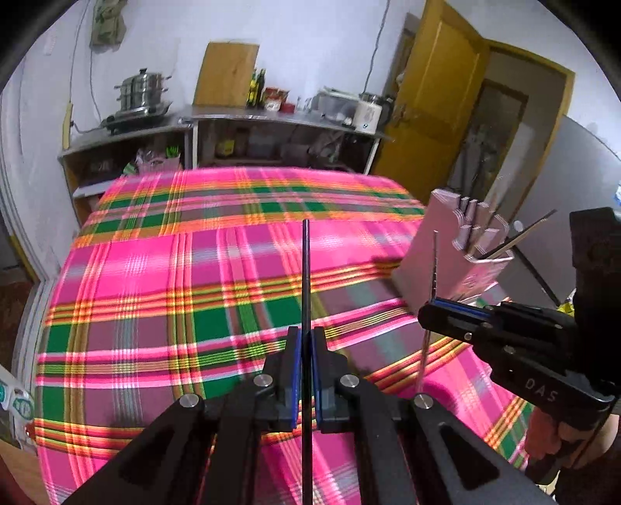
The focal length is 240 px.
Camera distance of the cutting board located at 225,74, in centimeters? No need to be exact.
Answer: about 97cm
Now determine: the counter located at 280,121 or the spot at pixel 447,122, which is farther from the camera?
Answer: the spot at pixel 447,122
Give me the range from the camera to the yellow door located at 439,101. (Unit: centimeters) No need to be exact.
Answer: about 118cm
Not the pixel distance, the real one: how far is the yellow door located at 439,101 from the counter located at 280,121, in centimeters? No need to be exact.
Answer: about 120cm
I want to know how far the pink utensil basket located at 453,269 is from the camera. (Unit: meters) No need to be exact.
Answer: about 0.23m
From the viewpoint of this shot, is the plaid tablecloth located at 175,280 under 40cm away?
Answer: yes
